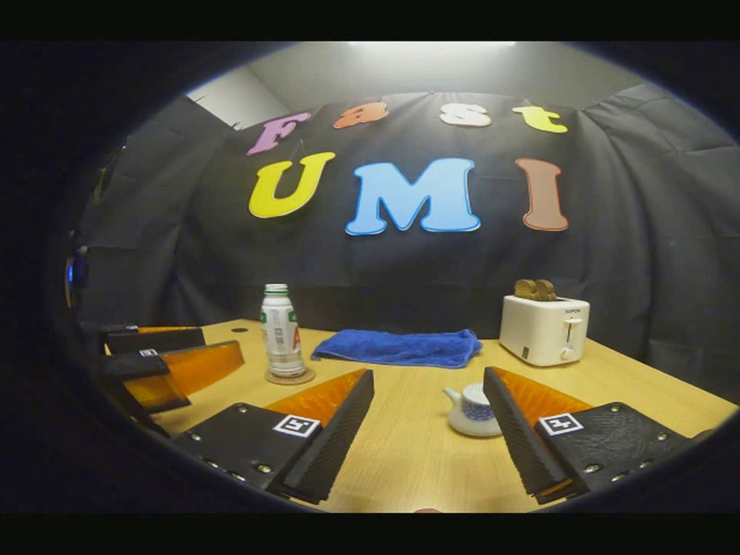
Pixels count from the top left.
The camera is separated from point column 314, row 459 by 56mm.
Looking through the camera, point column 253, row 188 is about 871mm away.
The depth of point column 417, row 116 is 779mm.
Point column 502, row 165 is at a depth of 611mm.
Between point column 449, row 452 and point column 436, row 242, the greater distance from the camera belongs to point column 436, row 242.
